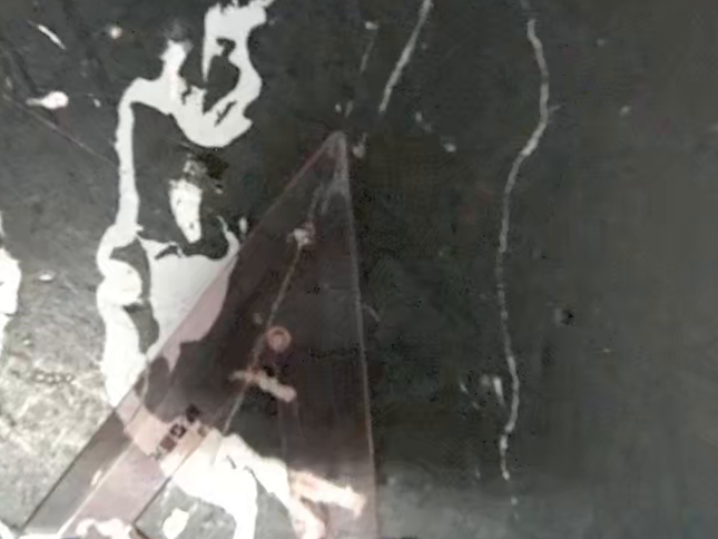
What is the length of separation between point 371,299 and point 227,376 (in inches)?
1.06

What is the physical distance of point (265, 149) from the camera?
0.381ft

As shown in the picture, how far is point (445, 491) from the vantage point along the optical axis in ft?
0.446

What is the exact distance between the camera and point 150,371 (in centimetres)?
12.6

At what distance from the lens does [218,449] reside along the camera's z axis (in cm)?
13.1

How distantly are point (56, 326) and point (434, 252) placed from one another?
0.209ft

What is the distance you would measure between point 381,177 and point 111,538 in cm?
7.6

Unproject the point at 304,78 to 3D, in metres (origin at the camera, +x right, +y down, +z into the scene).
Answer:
(-0.009, -0.028, 0.113)

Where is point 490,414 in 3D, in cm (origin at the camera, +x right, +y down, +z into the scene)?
(2.0, 2.1, 13.2)

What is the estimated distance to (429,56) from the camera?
0.114 metres

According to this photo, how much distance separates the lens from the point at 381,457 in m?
0.133

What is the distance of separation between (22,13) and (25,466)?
0.073 m

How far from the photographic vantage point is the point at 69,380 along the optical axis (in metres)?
0.125

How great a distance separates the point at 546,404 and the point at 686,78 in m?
0.052

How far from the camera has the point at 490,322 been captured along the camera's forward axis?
12.7 cm

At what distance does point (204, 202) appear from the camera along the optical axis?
0.118m

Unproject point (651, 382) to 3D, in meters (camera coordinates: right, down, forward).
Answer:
(0.045, 0.015, 0.132)
